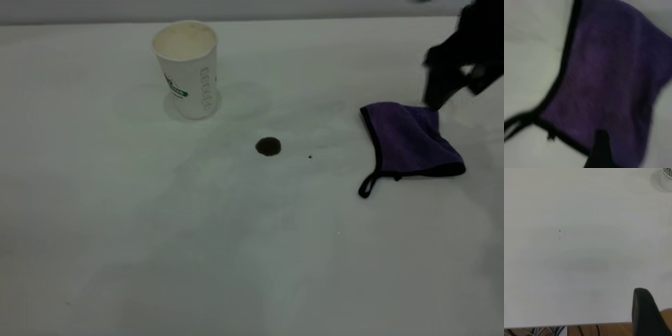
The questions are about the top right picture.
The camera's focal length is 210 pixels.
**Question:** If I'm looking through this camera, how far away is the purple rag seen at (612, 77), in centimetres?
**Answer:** ~20 centimetres

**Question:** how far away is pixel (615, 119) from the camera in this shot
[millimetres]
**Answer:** ~198 millimetres

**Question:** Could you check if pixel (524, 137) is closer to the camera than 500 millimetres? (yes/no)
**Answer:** yes

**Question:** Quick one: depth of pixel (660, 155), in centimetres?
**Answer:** ~22 centimetres

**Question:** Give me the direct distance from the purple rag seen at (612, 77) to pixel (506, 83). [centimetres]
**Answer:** ~10 centimetres

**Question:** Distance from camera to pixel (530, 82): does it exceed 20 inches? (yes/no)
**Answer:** no

